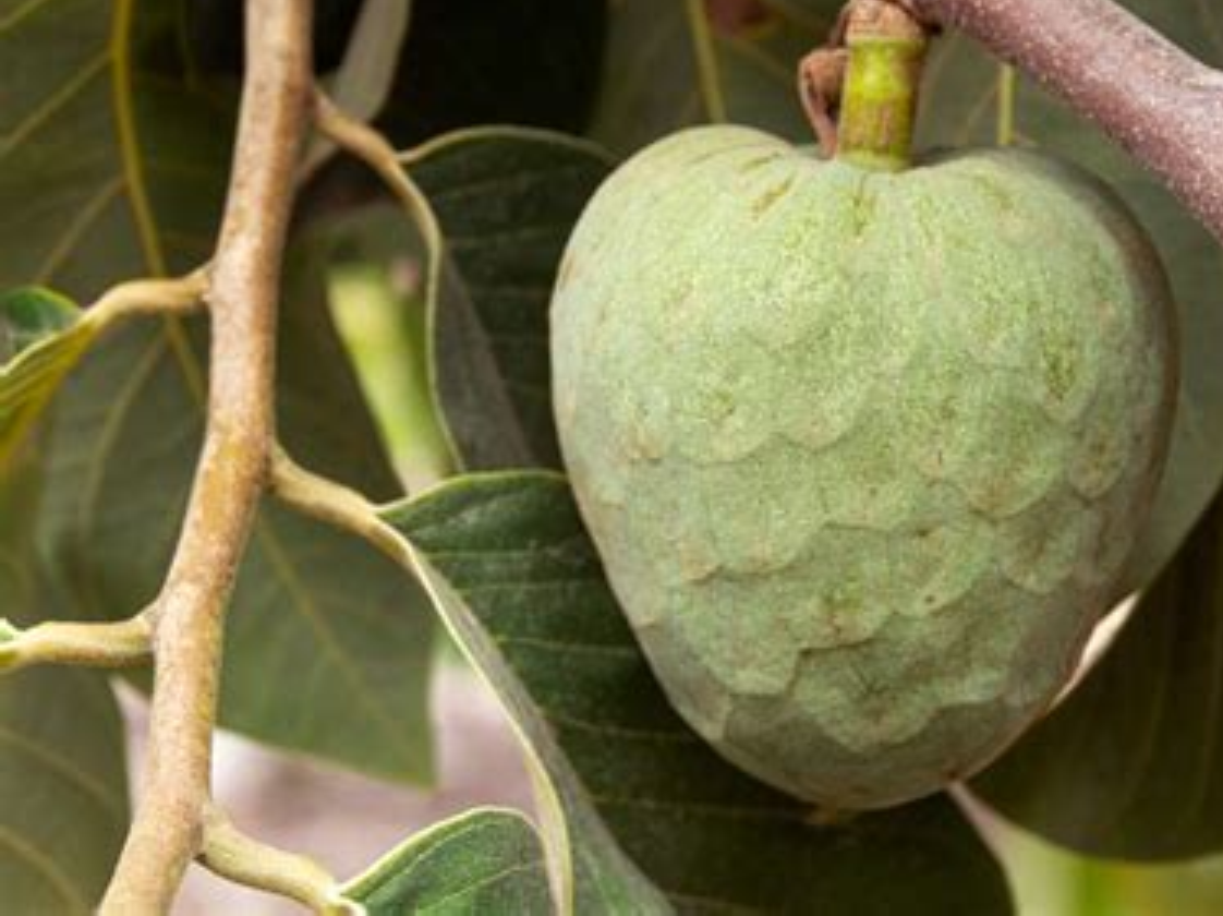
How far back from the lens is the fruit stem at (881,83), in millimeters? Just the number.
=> 621
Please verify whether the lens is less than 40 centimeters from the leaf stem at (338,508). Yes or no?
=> no
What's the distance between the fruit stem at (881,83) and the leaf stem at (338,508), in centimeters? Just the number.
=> 11.1
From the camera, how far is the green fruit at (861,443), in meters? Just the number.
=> 0.595
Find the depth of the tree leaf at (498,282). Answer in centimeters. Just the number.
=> 72.9
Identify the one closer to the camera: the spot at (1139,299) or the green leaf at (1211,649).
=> spot at (1139,299)
